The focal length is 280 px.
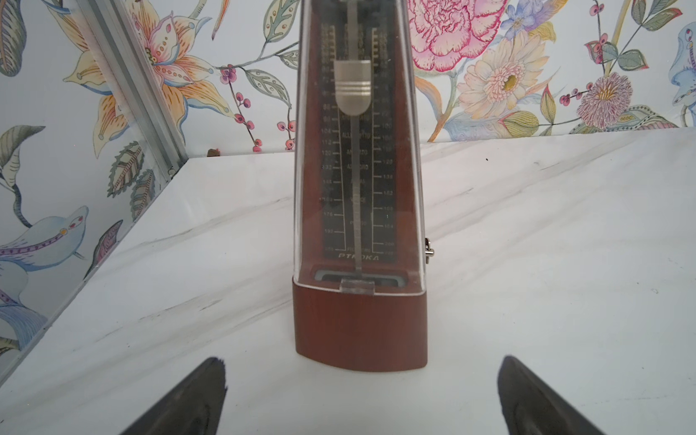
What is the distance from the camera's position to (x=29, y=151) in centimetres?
29.3

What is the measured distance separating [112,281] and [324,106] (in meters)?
0.269

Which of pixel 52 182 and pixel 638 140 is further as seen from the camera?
pixel 638 140

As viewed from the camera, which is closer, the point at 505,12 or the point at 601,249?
the point at 601,249

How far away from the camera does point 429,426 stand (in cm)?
16.5

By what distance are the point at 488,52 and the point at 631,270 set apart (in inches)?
13.05

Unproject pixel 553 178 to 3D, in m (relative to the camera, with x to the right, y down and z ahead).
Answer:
(0.262, -0.046, 0.345)

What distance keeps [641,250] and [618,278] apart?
2.05 inches

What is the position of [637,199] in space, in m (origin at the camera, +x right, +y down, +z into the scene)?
(0.330, -0.019, 0.305)

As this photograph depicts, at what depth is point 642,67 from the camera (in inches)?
16.93

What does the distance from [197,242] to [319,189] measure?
0.215 meters

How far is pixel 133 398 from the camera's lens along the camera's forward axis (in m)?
0.191

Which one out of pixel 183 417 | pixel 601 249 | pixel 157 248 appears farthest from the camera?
pixel 157 248

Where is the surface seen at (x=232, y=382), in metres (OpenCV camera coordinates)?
(-0.077, 0.103, 0.193)

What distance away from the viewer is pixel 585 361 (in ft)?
0.601

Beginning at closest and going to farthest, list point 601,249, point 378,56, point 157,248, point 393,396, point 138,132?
point 378,56, point 393,396, point 601,249, point 157,248, point 138,132

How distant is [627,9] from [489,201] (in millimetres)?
365

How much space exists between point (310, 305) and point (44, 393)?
0.190 metres

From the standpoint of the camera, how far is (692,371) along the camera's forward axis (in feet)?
0.569

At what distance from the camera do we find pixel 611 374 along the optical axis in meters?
0.177

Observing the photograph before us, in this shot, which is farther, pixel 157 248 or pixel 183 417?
pixel 157 248

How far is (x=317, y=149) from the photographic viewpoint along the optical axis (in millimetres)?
132

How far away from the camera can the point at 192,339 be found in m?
0.219
